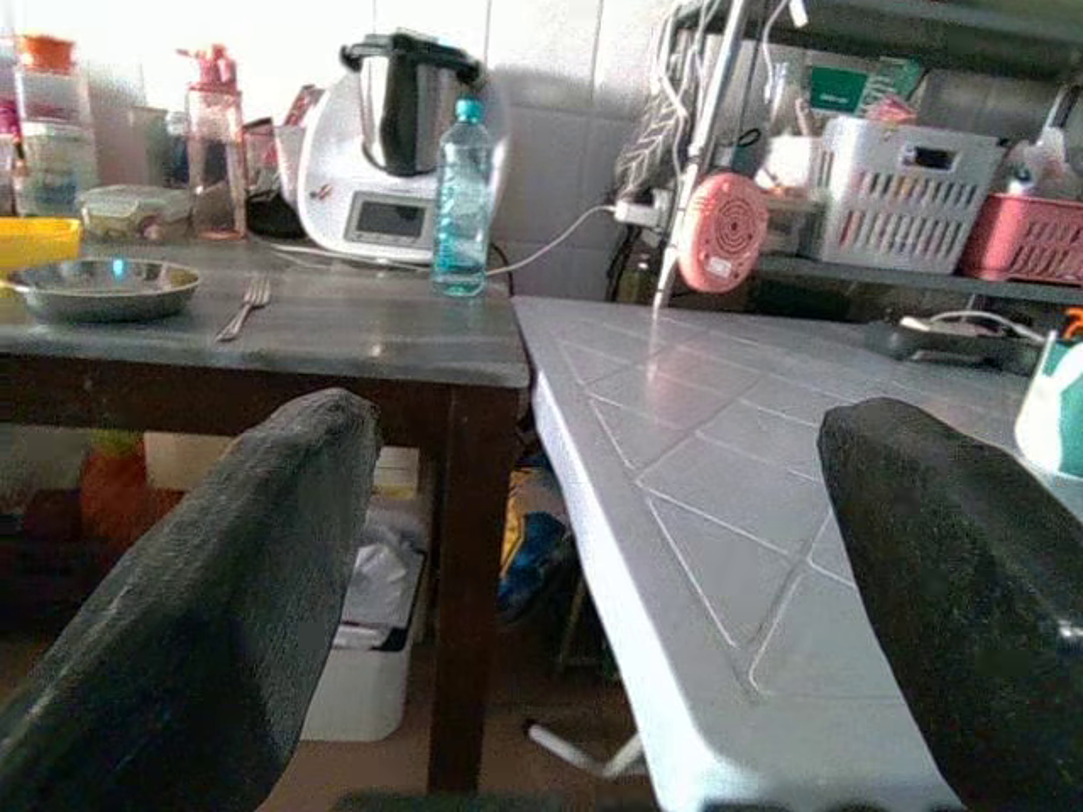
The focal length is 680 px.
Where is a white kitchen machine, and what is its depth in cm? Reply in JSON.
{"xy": [369, 153], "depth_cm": 102.1}
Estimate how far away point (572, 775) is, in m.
1.054
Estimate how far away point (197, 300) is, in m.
0.712
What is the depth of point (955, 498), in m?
0.072
